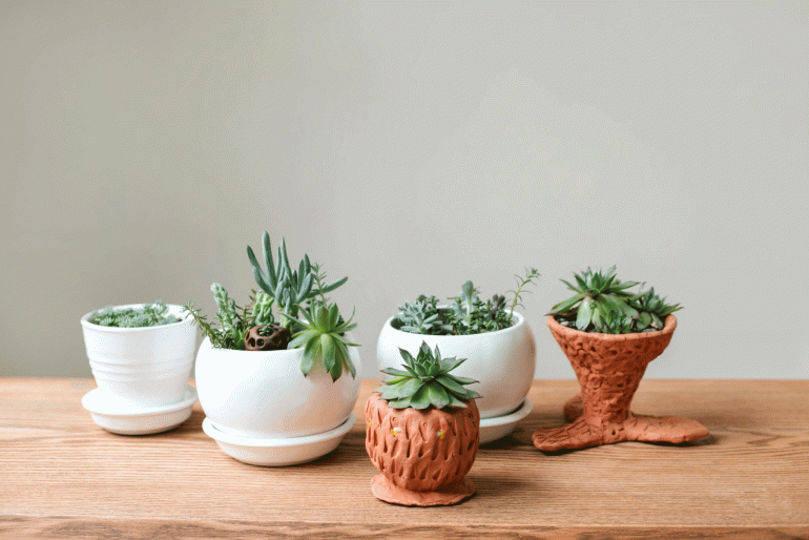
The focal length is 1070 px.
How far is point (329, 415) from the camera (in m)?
0.922
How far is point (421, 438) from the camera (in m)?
0.847
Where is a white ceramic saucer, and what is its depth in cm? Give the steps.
Position in the image: (278, 445)
Edges: (206, 434), (339, 442)
Span in pixels = √((339 - 206)² + (442 - 434)²) = 133 px
Physical span ≈ 11.5 cm
Distance = focal length · physical span / span in pixels = 1070 · 11.5 / 133 = 92.5 cm
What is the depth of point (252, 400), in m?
0.900
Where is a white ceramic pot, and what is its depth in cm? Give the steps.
Position in the image: (271, 392)
Edges: (198, 383), (355, 400)
Span in pixels = √((355 - 198)² + (400 - 383)²) = 158 px
Physical span ≈ 13.4 cm
Distance = focal length · physical span / span in pixels = 1070 · 13.4 / 158 = 90.7 cm
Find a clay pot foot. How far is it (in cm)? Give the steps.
Position in the image: (614, 432)
Edges: (534, 432), (704, 428)
Span in pixels = √((704 - 534)² + (432 - 428)²) = 170 px
Physical span ≈ 15.5 cm
Distance = focal length · physical span / span in pixels = 1070 · 15.5 / 170 = 97.6 cm
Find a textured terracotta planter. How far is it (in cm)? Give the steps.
Position in the image: (612, 391)
Edges: (605, 334), (618, 441)
Span in pixels = √((618 - 605)² + (441 - 334)²) = 108 px
Physical span ≈ 9.7 cm
Distance = focal length · physical span / span in pixels = 1070 · 9.7 / 108 = 96.1 cm
